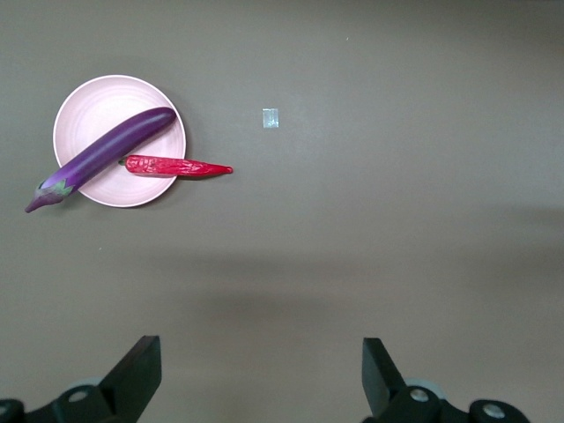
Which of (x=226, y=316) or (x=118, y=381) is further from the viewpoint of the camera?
(x=226, y=316)

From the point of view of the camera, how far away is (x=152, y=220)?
1.827ft

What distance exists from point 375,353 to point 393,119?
19.35 inches

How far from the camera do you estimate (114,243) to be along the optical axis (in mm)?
558

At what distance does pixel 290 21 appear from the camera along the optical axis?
53.4 cm

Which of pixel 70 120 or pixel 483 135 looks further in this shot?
pixel 483 135

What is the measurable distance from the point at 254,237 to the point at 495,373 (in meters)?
0.493

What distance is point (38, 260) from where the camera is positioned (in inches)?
21.88

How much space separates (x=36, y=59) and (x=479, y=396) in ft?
3.058

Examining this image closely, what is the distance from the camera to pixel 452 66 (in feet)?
1.801

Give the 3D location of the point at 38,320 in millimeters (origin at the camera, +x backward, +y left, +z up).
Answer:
(-565, 411, -175)

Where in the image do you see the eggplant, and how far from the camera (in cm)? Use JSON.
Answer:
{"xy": [101, 159], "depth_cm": 49.8}

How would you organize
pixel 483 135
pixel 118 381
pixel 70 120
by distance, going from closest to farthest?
1. pixel 118 381
2. pixel 70 120
3. pixel 483 135

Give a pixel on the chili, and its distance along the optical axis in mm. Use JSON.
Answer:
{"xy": [177, 166], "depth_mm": 516}

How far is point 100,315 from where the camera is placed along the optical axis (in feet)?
1.863

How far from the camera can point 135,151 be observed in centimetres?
53.9

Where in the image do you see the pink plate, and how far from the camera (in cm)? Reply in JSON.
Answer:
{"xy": [101, 106], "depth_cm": 53.1}

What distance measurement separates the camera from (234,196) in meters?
0.557

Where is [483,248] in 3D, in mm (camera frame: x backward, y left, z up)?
(-578, -339, -57)

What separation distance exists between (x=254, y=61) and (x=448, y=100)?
0.320 meters
